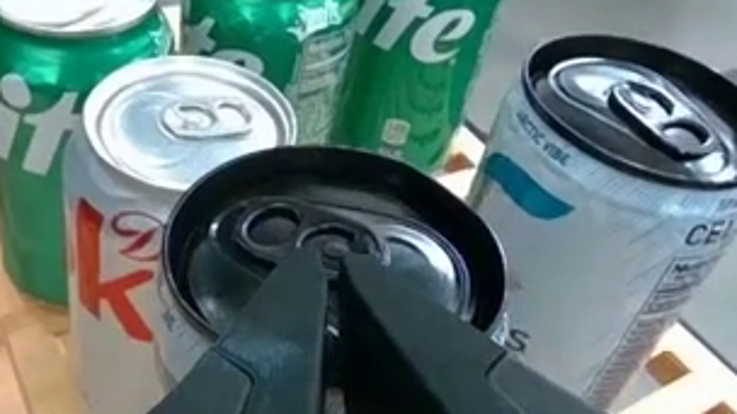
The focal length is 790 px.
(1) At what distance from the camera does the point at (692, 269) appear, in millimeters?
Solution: 175 mm.
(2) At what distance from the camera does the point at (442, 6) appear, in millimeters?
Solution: 316 mm.
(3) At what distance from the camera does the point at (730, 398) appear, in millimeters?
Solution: 330 mm.
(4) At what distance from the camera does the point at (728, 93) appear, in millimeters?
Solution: 186 mm.
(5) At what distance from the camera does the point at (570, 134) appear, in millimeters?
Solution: 163 mm.
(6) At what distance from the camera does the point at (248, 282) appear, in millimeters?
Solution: 119 mm.
